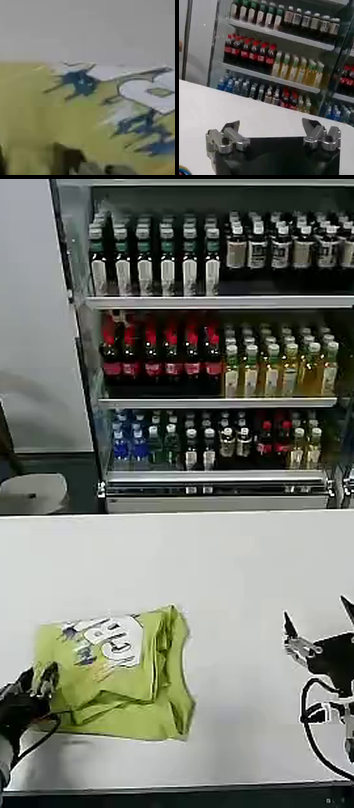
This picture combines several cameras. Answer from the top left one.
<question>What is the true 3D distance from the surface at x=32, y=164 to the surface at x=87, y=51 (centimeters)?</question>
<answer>17.2 centimeters</answer>
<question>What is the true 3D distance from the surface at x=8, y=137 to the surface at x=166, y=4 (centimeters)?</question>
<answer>35.4 centimeters</answer>
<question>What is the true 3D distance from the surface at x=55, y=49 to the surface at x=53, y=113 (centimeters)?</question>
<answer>11.1 centimeters</answer>
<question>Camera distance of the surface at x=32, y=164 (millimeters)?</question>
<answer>216 millimeters</answer>
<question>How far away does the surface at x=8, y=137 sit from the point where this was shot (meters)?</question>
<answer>0.233 meters</answer>
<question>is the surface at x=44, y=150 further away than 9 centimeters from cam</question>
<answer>Yep</answer>
